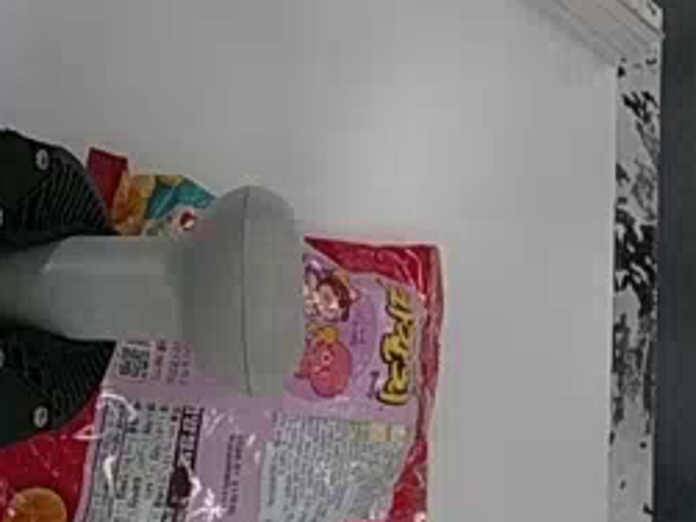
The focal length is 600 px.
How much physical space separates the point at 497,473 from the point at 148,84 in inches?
12.95

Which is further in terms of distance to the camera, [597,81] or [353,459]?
[597,81]

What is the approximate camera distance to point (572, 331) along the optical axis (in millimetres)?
483

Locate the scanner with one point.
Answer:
(245, 287)

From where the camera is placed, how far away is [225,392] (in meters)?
0.245

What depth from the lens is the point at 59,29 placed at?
0.952 ft

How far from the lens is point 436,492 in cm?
37.7

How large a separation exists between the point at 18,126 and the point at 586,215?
431mm

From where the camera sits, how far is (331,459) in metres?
0.286

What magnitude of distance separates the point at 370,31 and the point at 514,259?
0.193 meters

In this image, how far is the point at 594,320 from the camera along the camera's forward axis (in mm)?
501

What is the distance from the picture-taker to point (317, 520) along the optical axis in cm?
28.4

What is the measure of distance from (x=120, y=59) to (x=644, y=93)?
2.220 m

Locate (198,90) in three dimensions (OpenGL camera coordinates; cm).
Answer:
(-8.3, 9.4, -32.9)

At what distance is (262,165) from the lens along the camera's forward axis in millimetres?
344

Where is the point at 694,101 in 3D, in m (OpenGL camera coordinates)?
(1.288, 0.594, -2.362)

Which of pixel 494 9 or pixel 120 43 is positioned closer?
pixel 120 43

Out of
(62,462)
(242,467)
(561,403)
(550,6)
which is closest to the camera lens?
(62,462)
